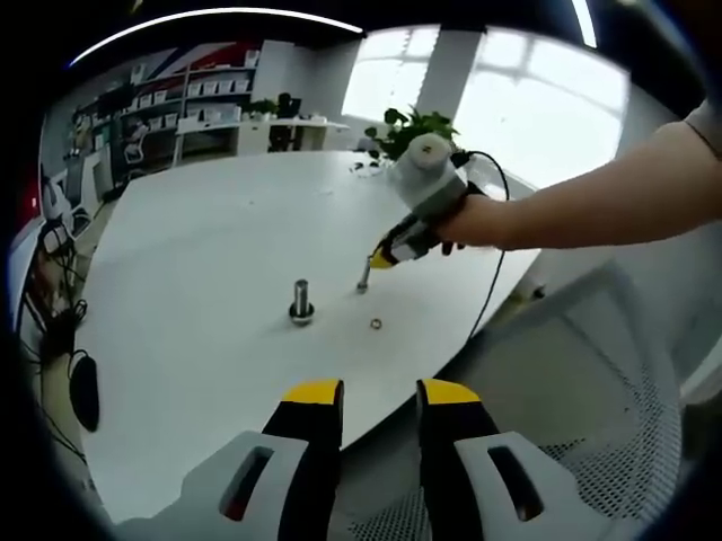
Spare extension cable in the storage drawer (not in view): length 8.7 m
Need to know how much deeper the surface at (372, 108) is than the surface at (537, 180). In mm, please. No need to be exact. It's 1295mm farther away.
The stud at (301, 302) or the surface at (317, 79), which one's closer? The stud at (301, 302), by the look of it.
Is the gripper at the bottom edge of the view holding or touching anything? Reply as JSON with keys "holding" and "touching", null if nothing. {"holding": null, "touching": null}
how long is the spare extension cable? 8.7 m
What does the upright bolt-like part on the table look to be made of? It looks like shiny metal, probably steel.
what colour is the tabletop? The tabletop is white.
